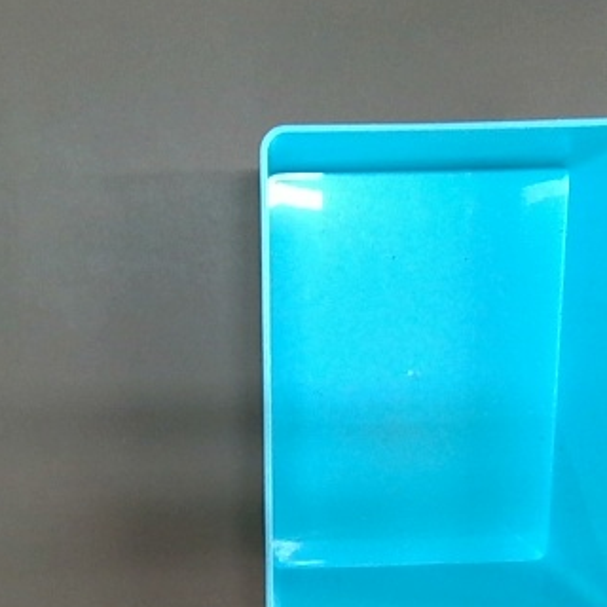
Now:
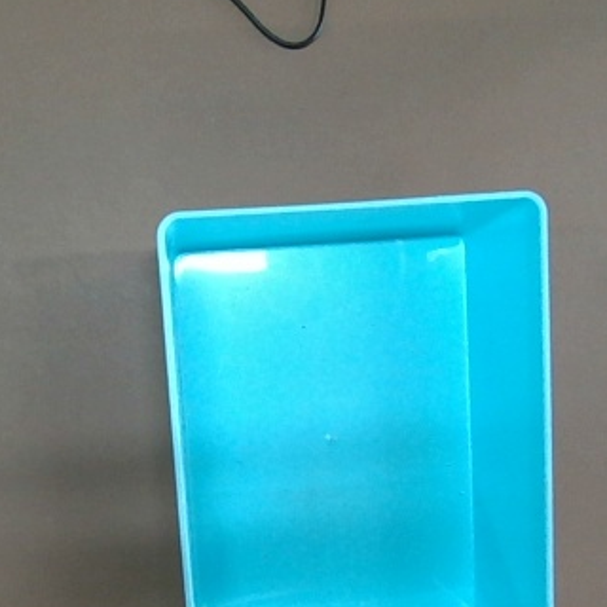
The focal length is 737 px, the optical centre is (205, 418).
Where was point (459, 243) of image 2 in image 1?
[565, 176]
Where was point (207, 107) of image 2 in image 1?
[312, 19]
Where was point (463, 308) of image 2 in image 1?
[565, 246]
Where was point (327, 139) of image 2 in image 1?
[435, 59]
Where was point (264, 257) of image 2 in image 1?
[361, 182]
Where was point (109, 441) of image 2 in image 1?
[190, 365]
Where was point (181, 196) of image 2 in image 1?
[279, 112]
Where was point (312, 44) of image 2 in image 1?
out of view
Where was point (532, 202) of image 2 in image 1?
out of view
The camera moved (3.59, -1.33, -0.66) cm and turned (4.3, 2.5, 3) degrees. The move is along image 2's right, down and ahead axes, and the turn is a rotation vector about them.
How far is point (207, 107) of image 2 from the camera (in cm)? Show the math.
Same point in image 1: (312, 19)
Lens distortion: small
Corrected for the turn = (312, 19) rotated by (-4.3, -2.5, -3) degrees = (257, 86)
Disparity in x = 257 - 207 = 50 px
Pixels from centre = 257 - 205 = 52 px
Depth = (focal length * move right - pixels from centre * move ahead) / disparity = (737 * 3.59 - 52 * (-0.66)) / 50 = (2645.83 - (-34.32)) / 50 = 2680.15 / 50 = 53.6 cm
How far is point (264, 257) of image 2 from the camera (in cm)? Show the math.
Same point in image 1: (361, 182)
Lens distortion: small
Corrected for the turn = (361, 182) rotated by (-4.3, -2.5, -3) degrees = (314, 236)
Disparity in x = 314 - 264 = 50 px
Pixels from centre = 314 - 205 = 109 px
Depth = (focal length * move right - pixels from centre * move ahead) / disparity = (737 * 3.59 - 109 * (-0.66)) / 50 = (2645.83 - (-71.94)) / 50 = 2717.77 / 50 = 54.4 cm
